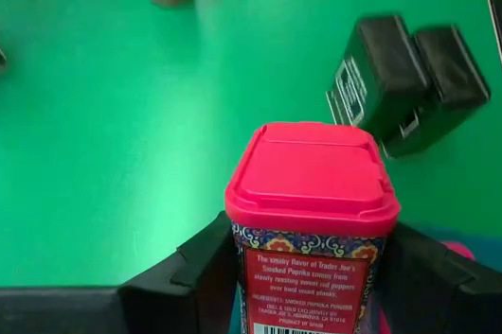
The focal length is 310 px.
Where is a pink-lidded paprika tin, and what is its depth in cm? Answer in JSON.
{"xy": [312, 204], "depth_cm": 7.9}
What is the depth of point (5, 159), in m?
0.23
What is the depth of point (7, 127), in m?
0.23
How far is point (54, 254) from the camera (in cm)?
20.7
